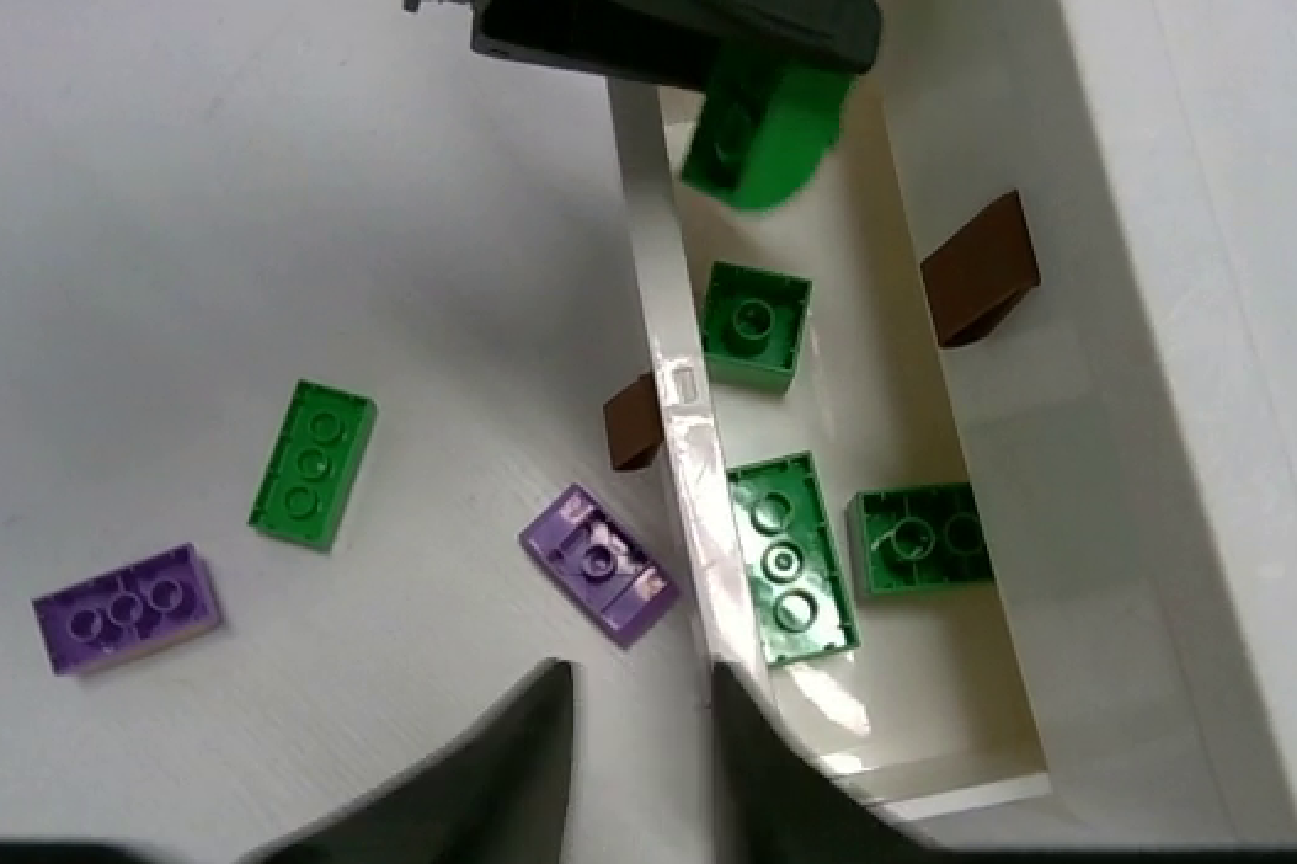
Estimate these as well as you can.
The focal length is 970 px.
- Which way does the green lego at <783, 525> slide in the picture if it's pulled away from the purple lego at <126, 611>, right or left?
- Right.
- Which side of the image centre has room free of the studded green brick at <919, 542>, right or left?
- Left.
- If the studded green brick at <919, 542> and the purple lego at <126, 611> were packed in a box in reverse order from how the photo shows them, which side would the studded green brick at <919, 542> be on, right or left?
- Left.
